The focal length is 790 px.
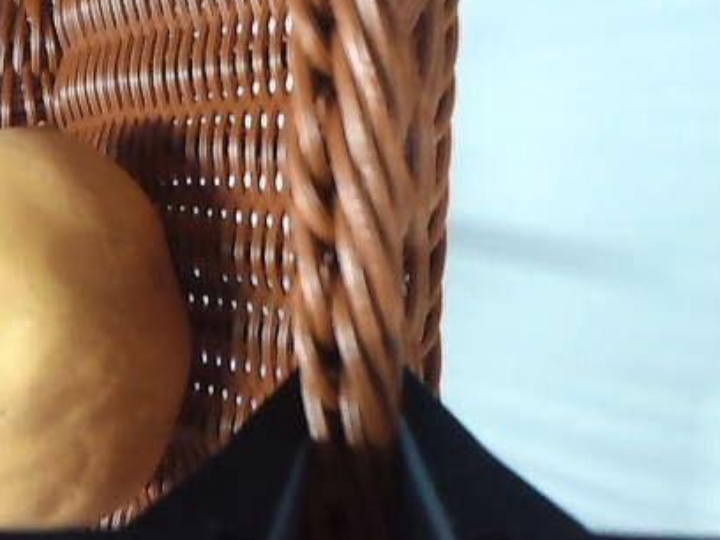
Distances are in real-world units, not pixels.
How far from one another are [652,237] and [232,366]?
0.162 meters

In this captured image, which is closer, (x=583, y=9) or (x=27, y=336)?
(x=27, y=336)

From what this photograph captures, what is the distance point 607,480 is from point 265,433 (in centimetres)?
20.4

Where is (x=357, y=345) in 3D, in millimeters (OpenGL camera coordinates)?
(0, -10, -102)

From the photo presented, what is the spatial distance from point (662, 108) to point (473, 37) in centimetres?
8.9

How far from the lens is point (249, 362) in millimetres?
188

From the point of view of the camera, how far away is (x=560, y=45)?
1.020 feet

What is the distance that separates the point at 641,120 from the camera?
287mm

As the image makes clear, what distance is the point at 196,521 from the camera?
0.082 m

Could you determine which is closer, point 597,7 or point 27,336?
point 27,336

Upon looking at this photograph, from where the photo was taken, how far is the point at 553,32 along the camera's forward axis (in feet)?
1.028

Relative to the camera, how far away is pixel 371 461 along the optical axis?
0.104 m

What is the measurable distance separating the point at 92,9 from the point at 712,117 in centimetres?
20.4

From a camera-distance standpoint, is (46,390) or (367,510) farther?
(46,390)

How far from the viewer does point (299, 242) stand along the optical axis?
104mm

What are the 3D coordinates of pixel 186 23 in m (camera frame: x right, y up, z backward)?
(-0.043, 0.061, -0.195)

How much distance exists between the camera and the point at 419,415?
4.27 inches
